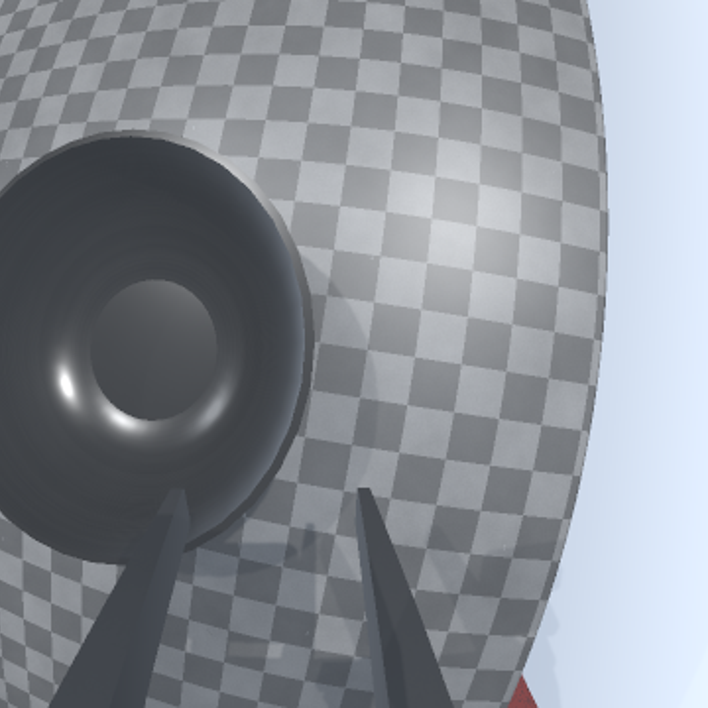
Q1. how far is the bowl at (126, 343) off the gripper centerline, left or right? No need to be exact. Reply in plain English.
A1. About 7cm to the left.

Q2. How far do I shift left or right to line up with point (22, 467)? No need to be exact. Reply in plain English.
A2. It comes to 11cm to the left.

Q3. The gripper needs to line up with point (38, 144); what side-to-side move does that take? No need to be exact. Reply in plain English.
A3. From here, 15cm to the left.

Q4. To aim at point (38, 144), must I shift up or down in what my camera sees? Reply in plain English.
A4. The gripper should go up.

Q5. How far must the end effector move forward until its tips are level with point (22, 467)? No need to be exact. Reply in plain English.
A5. About 5cm.

